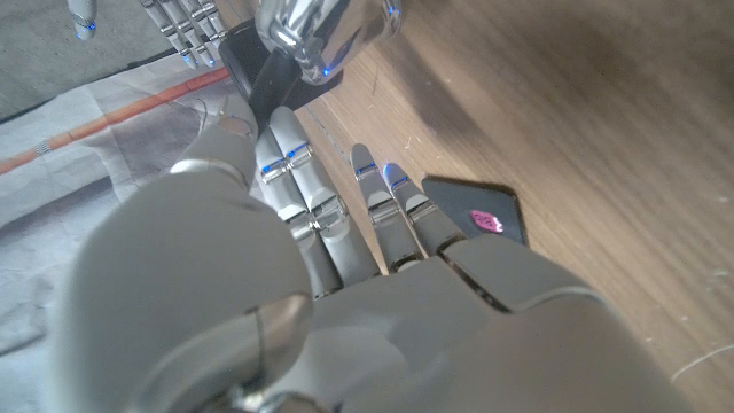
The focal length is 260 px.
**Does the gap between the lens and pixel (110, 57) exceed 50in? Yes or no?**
no

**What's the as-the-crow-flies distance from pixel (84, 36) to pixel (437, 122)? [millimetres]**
approx 432mm

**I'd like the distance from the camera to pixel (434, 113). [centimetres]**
That's 19.5cm.

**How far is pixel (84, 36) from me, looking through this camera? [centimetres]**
31.2cm or so.

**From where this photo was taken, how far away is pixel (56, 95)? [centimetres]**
Somewhere near 70.1cm.

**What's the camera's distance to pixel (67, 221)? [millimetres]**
About 611mm.

